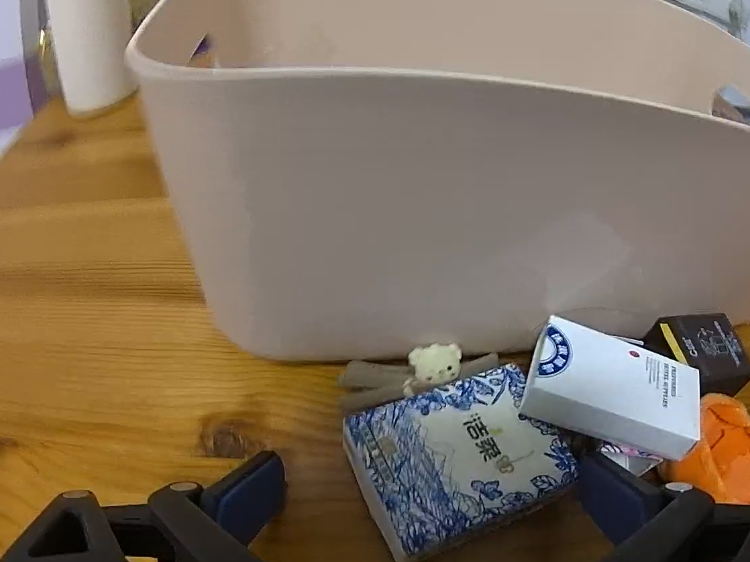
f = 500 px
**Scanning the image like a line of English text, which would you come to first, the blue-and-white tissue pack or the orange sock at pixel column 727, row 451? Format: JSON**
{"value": "the blue-and-white tissue pack"}

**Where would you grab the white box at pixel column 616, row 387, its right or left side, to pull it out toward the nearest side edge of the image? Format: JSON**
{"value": "right"}

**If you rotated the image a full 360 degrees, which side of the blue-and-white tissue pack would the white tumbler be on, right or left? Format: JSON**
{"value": "left"}

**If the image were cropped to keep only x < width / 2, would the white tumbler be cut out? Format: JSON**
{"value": "no"}

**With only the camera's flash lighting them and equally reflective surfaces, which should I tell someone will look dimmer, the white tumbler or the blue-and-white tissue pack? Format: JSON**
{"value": "the white tumbler"}

